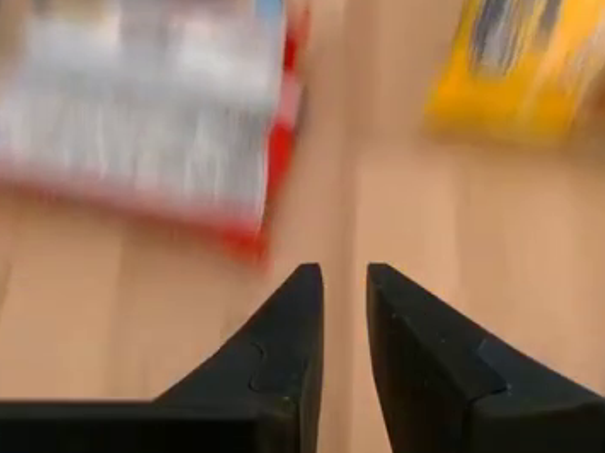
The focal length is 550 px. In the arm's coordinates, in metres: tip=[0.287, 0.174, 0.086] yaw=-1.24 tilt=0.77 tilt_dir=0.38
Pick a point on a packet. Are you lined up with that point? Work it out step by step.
Packet: at (587, 65)
Going straight down, the gripper lands at: (341, 349)
Gap right in the image ≈ 0.097 m
Gap up in the image ≈ 0.102 m
Image right, in the arm's axes = (cos(yaw), sin(yaw)) = (cos(-1.24), sin(-1.24)) = (0.325, -0.946)
Image up, in the arm's axes = (-sin(yaw), cos(yaw)) = (0.946, 0.325)
Move = gap right × image right + gap up × image up = 0.097 × (0.325, -0.946) + 0.102 × (0.946, 0.325) = (0.128, -0.059) m
New position = tip + move = (0.287, 0.174) + (0.128, -0.059) = (0.415, 0.115) m
Distance to move = √(0.128² + (-0.059)²) = 0.141 m
Lined up (within 0.02 m)? 0.141 ≥ 0.02, so no
